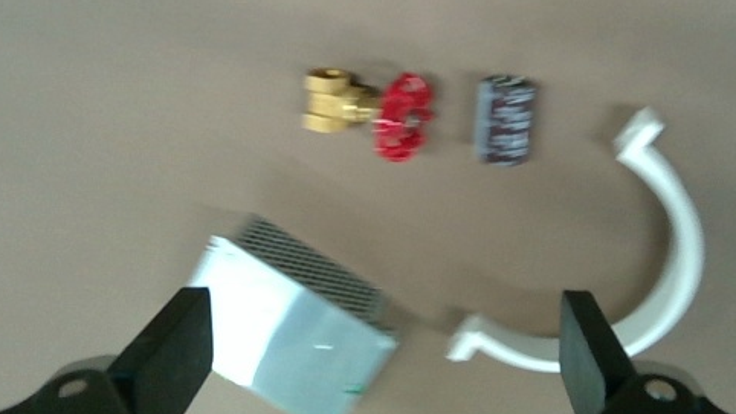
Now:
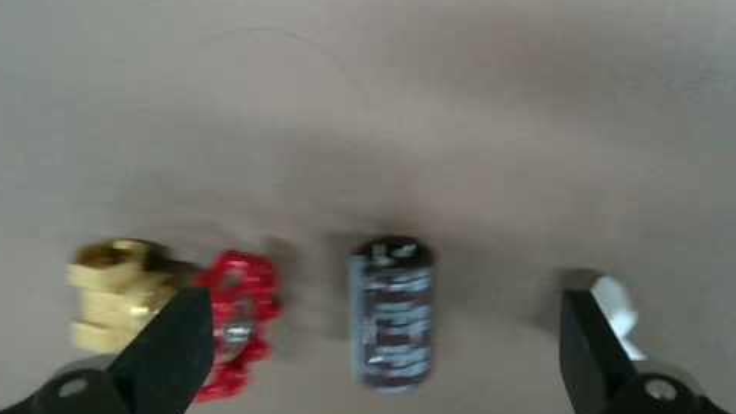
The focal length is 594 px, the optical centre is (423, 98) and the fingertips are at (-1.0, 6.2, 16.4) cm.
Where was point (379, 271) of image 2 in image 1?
[498, 88]
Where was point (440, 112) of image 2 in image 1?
out of view
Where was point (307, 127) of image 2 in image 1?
[458, 1]
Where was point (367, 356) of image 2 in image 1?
[486, 142]
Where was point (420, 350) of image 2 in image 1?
[523, 140]
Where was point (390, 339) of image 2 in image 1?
[502, 131]
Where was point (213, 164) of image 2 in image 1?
[394, 22]
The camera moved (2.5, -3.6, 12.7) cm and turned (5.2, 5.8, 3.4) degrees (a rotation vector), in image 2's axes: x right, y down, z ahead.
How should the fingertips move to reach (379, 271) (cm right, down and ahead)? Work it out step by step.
Match in image 1: (498, 88)
Lens distortion: small
Corrected for the turn = (498, 88) rotated by (-5.2, -5.8, -3.4) degrees = (438, 139)
Parallax in y = 139 - 271 = -132 px
Pixels from centre = 139 - 98 = 41 px
Depth = (focal length * move down - pixels from centre * move ahead) / parallax = (594 * (-3.6) - 41 * 12.7) / (-132) = (-2138.4 - 520.7) / (-132) = -2659.1 / (-132) = 20.1 cm
Right of the camera = (x - centre x) * depth / focal length = (379 - 423) * 20.1 / 594 = -1.5 cm
Down from the camera = (y - centre y) * depth / focal length = (271 - 98) * 20.1 / 594 = 5.9 cm
From the fingertips = (right, down, depth) - fingertips = (-1.5, 5.9, 20.1) - (-1.0, 6.2, 16.4) = (-0.5, -0.3, 3.7) cm
Between the fingers? no
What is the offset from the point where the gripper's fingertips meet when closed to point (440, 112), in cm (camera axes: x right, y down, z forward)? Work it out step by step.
Match in image 1: out of view, so can't triangulate
Depth ≈ 21.3 cm
Right of the camera = (x - centre x) * depth / focal length = (440 - 423) * 21.3 / 594 = 0.6 cm
Down from the camera = (y - centre y) * depth / focal length = (112 - 98) * 21.3 / 594 = 0.5 cm
From the fingertips = (right, down, depth) - fingertips = (0.6, 0.5, 21.3) - (-1.0, 6.2, 16.4) = (1.6, -5.7, 4.9) cm
Between the fingers? no
